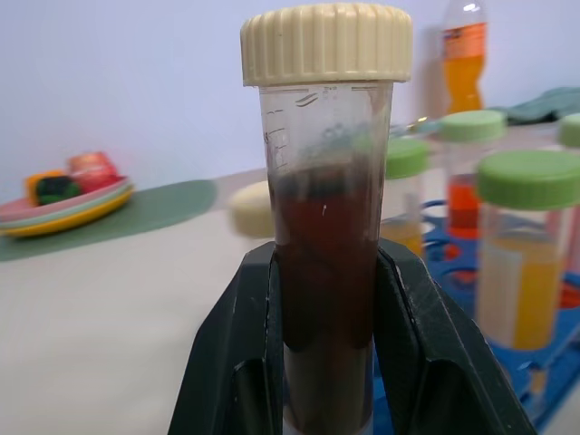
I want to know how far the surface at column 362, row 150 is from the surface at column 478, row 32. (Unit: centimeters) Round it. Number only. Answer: 59
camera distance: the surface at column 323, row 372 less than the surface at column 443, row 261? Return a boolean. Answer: true
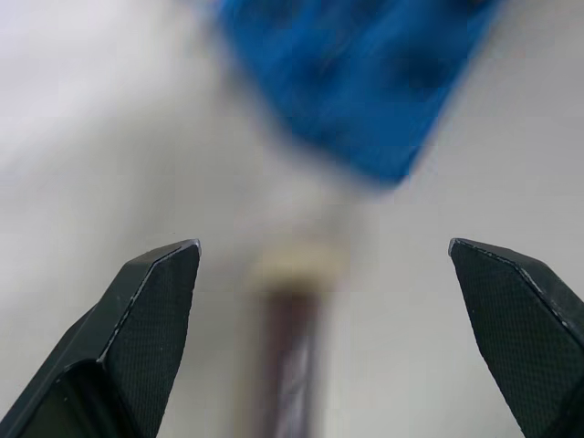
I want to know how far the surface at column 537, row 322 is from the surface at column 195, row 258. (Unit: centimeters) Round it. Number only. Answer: 8
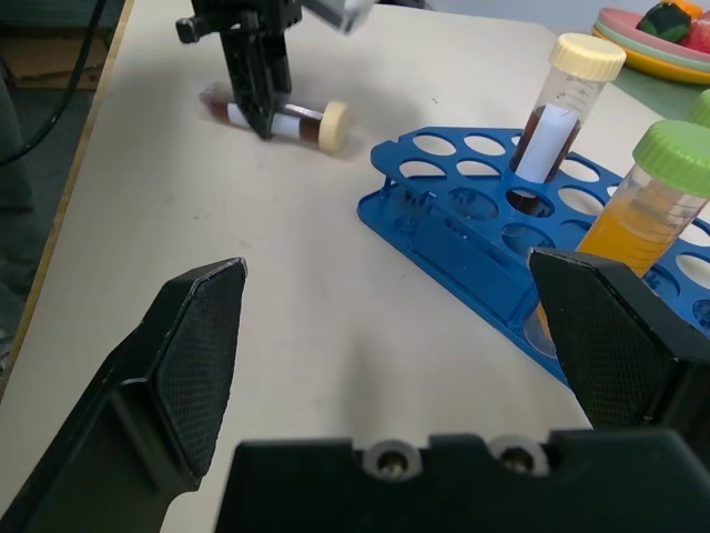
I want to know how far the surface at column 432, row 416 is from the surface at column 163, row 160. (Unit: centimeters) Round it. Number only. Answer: 22
